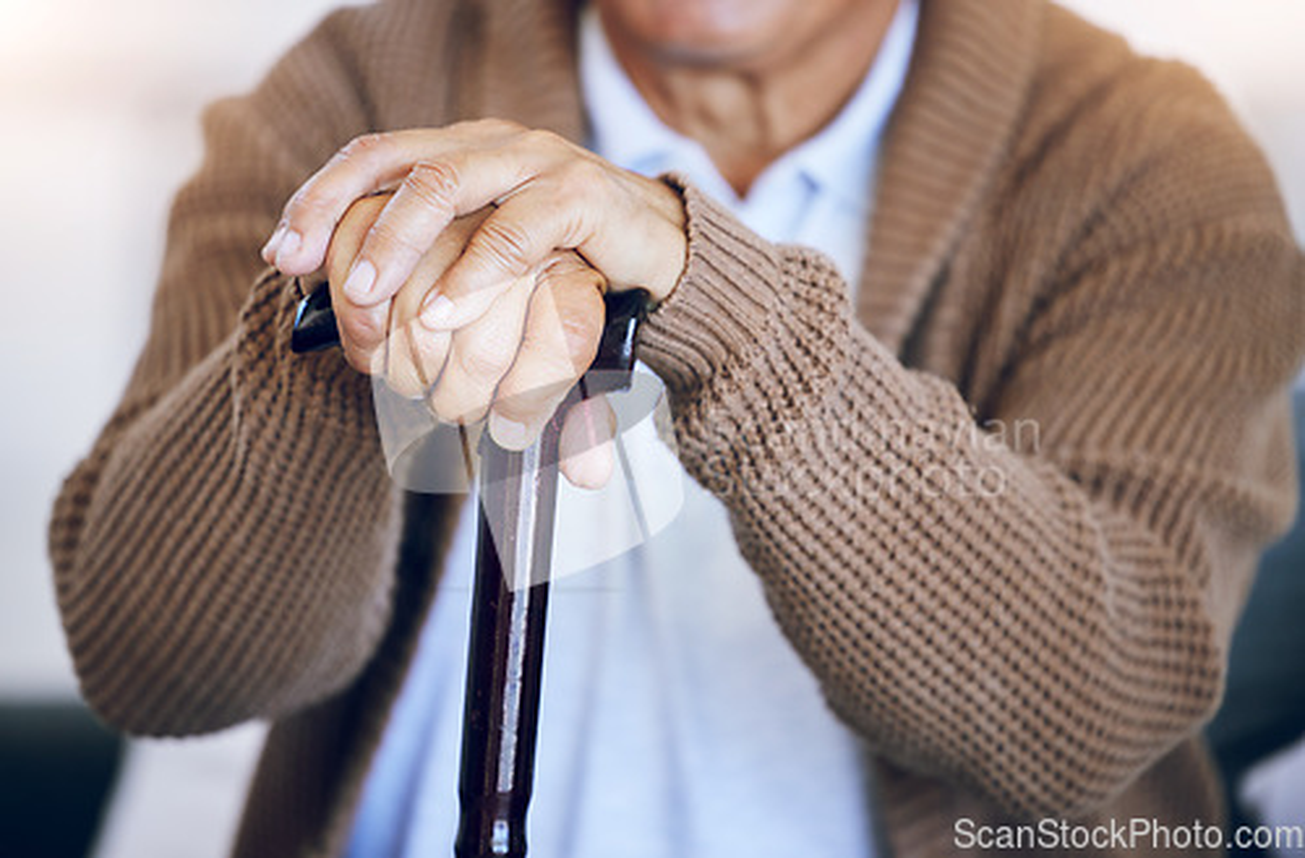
| camera range to the ribbed cuff at x=711, y=295 | 720 mm |
